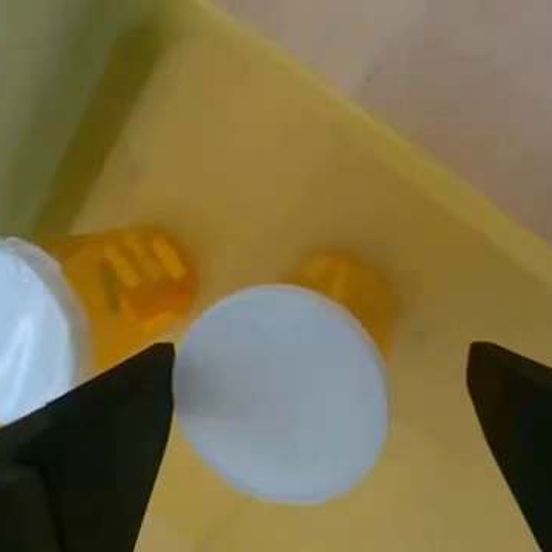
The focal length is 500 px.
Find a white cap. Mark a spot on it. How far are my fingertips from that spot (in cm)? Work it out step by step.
Where the fingertips would meet: pixel (326, 367), depth ≈ 11.0 cm
White cap: pixel (281, 391), depth ≈ 9.4 cm
Forward = object depth − fingertip depth = 9.4 − 11.0 = -1.6 cm
Right of the fingertips ≈ -1.0 cm
Down from the fingertips ≈ 0.2 cm
Distance = √(forward² + right² + down²) = √((-1.6)² + (-1.0)² + 0.2²) = 1.9 cm
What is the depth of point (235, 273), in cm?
16.6
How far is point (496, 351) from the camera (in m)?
0.099
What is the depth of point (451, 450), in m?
0.158
